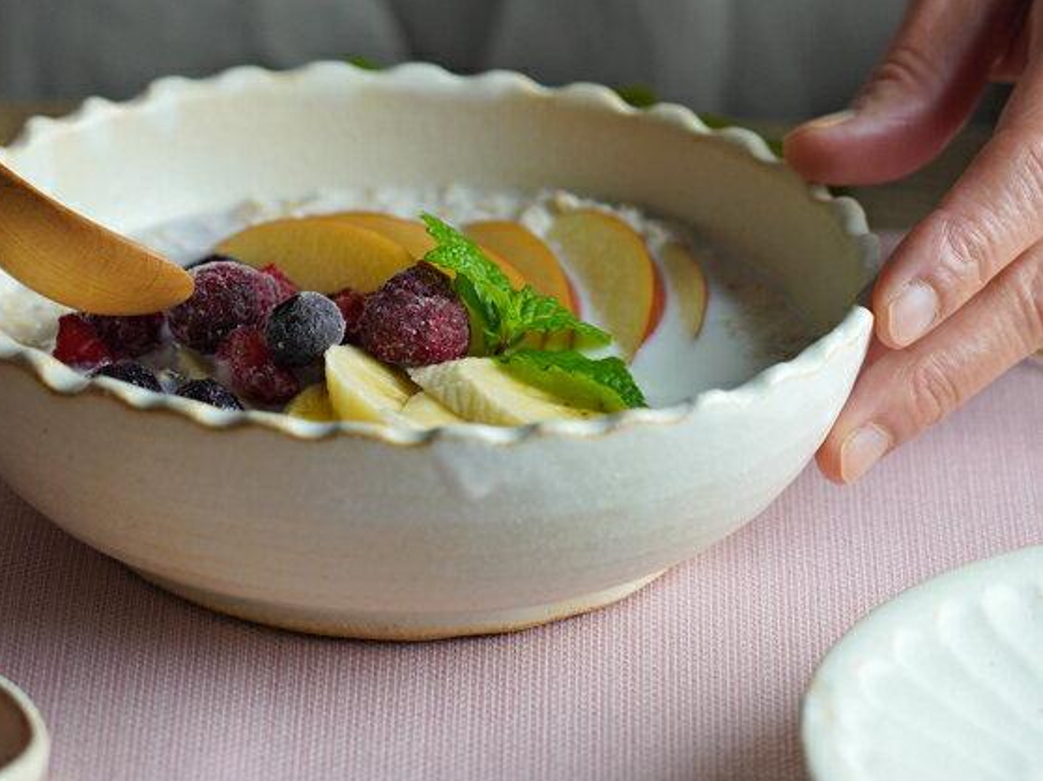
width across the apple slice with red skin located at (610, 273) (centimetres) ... 1.6
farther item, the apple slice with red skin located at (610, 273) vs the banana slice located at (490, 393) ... apple slice with red skin
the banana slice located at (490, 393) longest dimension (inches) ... 1.4
